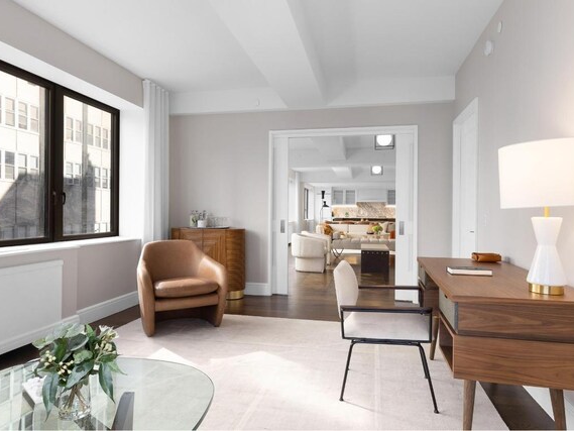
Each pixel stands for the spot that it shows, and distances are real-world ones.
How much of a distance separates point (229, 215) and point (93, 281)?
6.55 ft

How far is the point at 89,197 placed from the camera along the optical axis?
177 inches

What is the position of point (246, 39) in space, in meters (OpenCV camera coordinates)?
(-0.34, -1.49, 3.25)

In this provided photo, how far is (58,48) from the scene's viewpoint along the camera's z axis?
140 inches

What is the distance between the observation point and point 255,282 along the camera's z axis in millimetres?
5454

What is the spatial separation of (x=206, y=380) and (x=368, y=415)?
3.42ft

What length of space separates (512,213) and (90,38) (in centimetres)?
409

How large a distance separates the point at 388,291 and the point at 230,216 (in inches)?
102

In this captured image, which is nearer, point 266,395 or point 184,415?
point 184,415

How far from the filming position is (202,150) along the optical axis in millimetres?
5589

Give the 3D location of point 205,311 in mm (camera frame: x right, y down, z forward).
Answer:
(-862, 1010, 4036)

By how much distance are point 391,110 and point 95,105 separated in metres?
3.70

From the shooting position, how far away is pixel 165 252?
4181 millimetres

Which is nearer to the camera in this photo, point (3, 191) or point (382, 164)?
point (3, 191)

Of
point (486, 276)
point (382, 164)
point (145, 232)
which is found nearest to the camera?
point (486, 276)

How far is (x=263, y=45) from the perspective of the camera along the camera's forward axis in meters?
3.36

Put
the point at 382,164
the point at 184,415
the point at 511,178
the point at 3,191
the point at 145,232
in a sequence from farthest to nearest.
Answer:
the point at 382,164, the point at 145,232, the point at 3,191, the point at 511,178, the point at 184,415

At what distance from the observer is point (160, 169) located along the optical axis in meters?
5.20

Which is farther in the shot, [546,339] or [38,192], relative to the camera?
[38,192]

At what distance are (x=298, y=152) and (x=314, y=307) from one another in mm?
6041

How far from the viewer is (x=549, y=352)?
5.42 ft

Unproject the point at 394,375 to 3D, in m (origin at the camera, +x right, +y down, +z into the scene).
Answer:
(0.78, 1.15, 2.78)

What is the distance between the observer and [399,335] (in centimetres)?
233
